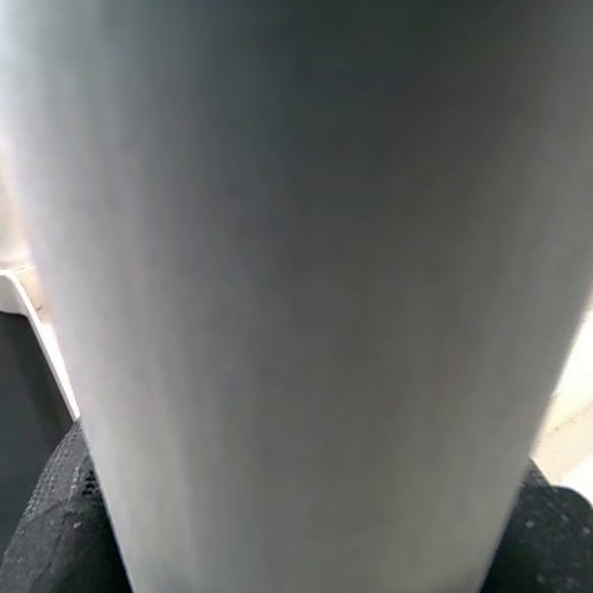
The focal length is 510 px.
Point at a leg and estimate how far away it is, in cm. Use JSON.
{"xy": [286, 287], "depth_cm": 4.9}
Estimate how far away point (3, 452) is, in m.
0.26
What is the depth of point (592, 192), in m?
0.05
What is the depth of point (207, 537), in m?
0.06
